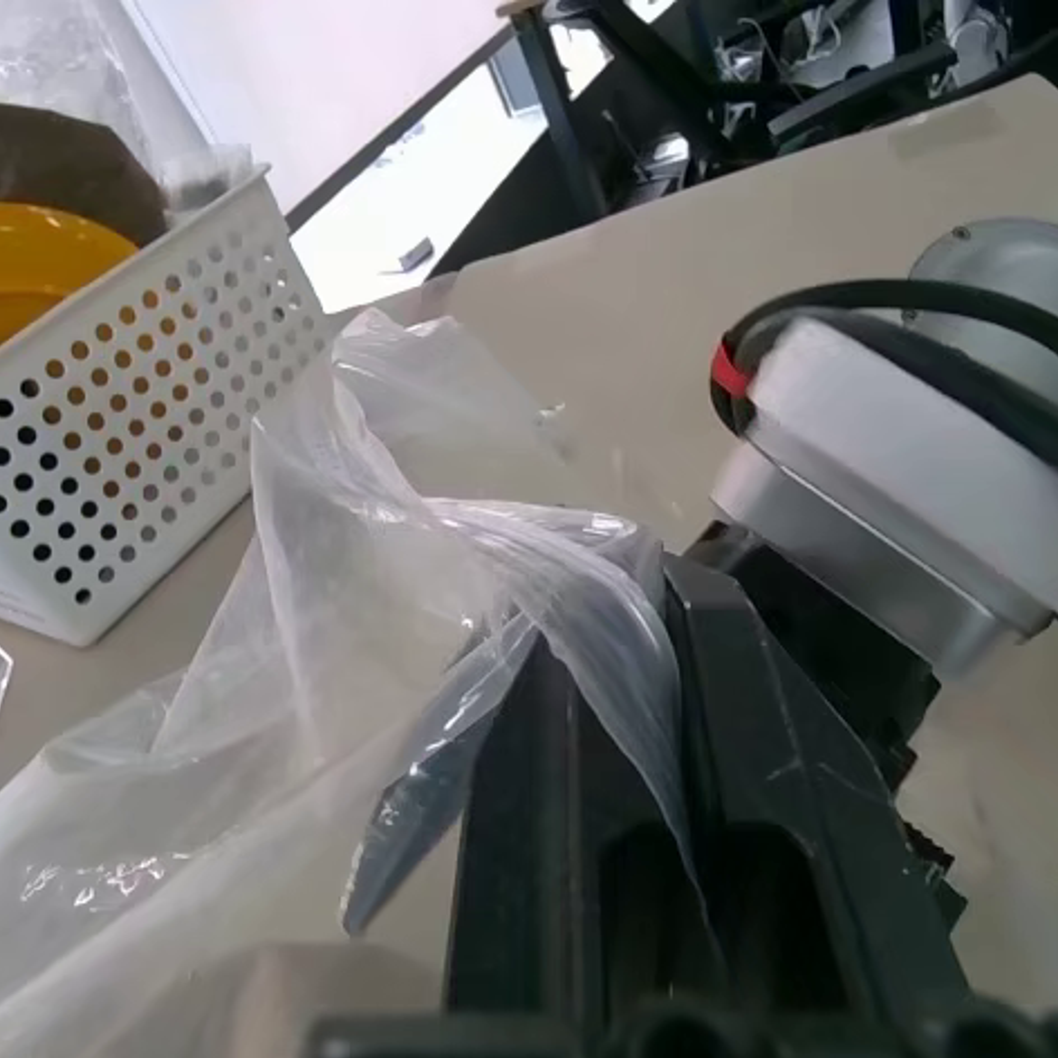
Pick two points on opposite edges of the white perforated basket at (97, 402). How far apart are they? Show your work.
Real span ≈ 13.5 cm
Endpoints: (41, 319), (194, 544)
Span in pixels = √((194 - 41)² + (544 - 319)²) = 272 px
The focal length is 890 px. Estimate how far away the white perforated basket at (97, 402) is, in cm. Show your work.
Depth = focal length · real span / span in pixels = 890 · 13.5 / 272 = 44.2 cm
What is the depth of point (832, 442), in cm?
12.6
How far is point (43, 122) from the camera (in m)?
0.48
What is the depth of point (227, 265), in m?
0.50
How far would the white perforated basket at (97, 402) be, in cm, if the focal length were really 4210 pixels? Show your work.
Depth = focal length · real span / span in pixels = 4210 · 13.5 / 272 = 209.0 cm
